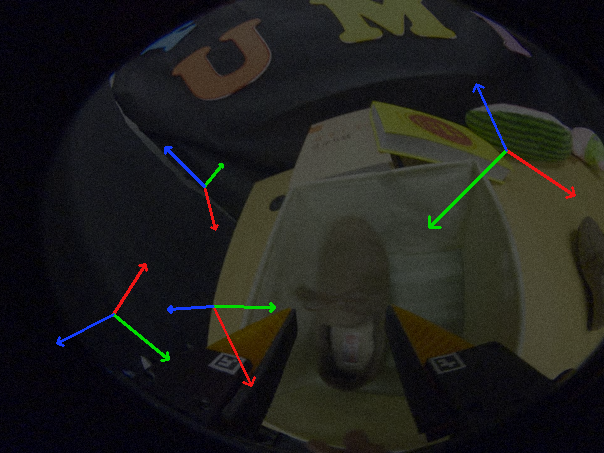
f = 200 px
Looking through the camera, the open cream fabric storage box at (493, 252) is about 10.3 cm away.
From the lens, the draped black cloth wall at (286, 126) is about 53.5 cm away.
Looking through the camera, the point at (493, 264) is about 10.2 cm away.
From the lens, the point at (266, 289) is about 16.2 cm away.
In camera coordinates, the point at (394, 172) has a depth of 16.8 cm.
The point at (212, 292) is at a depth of 68.2 cm.
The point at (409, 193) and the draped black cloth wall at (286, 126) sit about 49.5 cm from each other.
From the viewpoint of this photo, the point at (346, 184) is 19.9 cm away.
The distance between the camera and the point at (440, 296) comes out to 19.3 cm.
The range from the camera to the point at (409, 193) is 18.0 cm.
